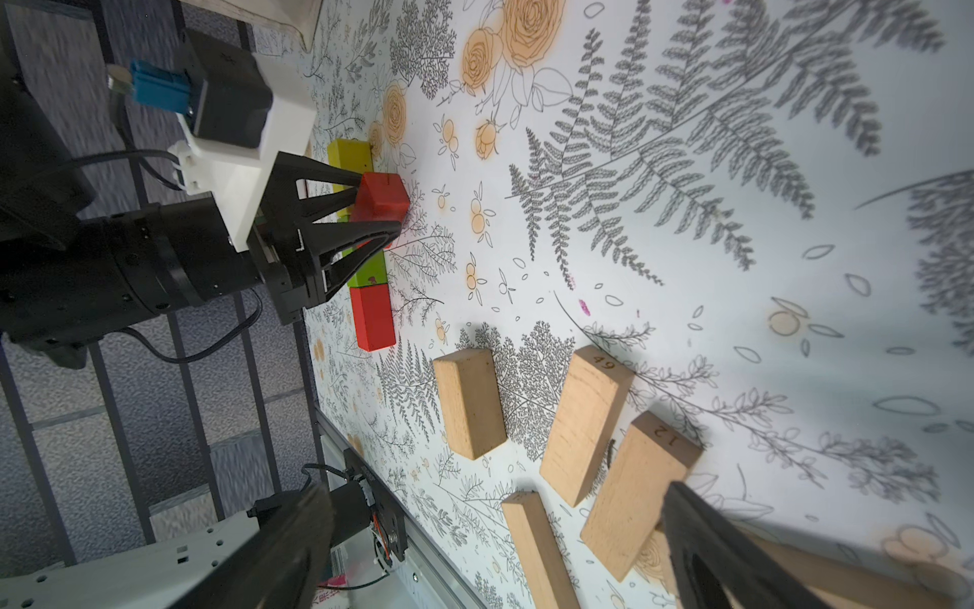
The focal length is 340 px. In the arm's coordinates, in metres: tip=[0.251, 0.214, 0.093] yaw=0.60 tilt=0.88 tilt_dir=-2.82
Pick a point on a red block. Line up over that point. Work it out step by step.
Red block: pixel (370, 299)
Going straight down, the gripper lands at: (644, 398)
Error right in the image ≈ -0.253 m
Error up in the image ≈ -0.001 m
Image right, in the arm's axes = (cos(yaw), sin(yaw)) = (cos(0.60), sin(0.60)) = (0.825, 0.565)
Image up, in the arm's axes = (-sin(yaw), cos(yaw)) = (-0.565, 0.825)
Move = error right × image right + error up × image up = -0.253 × (0.825, 0.565) + (-0.001) × (-0.565, 0.825) = (-0.208, -0.144) m
New position = tip + move = (0.251, 0.214) + (-0.208, -0.144) = (0.043, 0.070) m
Distance to move = √((-0.208)² + (-0.144)²) = 0.253 m
Lined up before the move (within 0.02 m)? 0.253 ≥ 0.02, so no
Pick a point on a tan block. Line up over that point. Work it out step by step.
Tan block: pixel (600, 379)
Going straight down, the gripper lands at: (644, 398)
Error right in the image ≈ -0.013 m
Error up in the image ≈ 0.008 m
Image right, in the arm's axes = (cos(yaw), sin(yaw)) = (cos(0.60), sin(0.60)) = (0.825, 0.565)
Image up, in the arm's axes = (-sin(yaw), cos(yaw)) = (-0.565, 0.825)
Move = error right × image right + error up × image up = -0.013 × (0.825, 0.565) + 0.008 × (-0.565, 0.825) = (-0.015, -0.001) m
New position = tip + move = (0.251, 0.214) + (-0.015, -0.001) = (0.236, 0.213) m
Distance to move = √((-0.015)² + (-0.001)²) = 0.015 m
Lined up before the move (within 0.02 m)? 0.015 < 0.02, so yes
